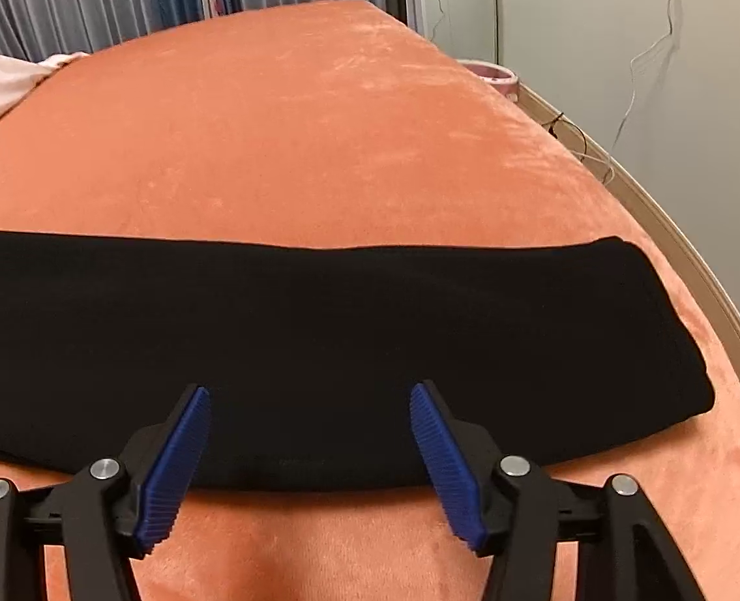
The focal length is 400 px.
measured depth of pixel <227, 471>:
149 mm
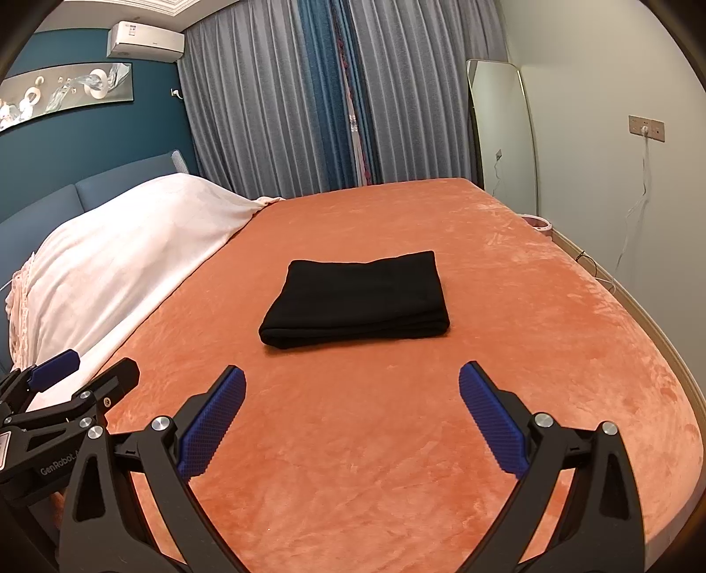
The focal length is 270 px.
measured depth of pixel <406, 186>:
1409 mm
